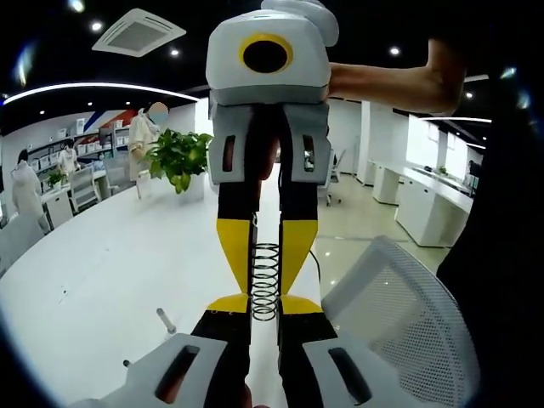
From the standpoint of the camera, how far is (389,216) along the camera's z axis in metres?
2.68

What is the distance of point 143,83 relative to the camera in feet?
9.71

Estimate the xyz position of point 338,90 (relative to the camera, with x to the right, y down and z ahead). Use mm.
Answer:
(92, -157, 181)

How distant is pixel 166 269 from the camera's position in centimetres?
36.3

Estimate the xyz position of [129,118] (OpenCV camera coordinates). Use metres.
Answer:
(-4.464, -3.019, 3.920)

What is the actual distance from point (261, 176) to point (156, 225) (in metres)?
0.58

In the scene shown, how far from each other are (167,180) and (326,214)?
89.75 inches

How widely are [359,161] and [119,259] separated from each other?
5.63 meters

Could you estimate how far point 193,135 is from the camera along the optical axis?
2.202ft

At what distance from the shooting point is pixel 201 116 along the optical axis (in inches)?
203.50

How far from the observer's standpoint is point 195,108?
16.851ft

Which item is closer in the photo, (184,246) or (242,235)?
(242,235)

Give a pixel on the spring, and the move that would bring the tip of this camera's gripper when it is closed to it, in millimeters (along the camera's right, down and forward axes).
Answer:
(265, 275), offset (-5, -20, -11)

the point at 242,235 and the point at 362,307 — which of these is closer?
the point at 242,235

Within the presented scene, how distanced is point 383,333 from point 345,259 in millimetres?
1663

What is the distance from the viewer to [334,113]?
4.68 metres

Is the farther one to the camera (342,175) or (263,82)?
(342,175)

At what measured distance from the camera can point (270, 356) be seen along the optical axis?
20.2 cm
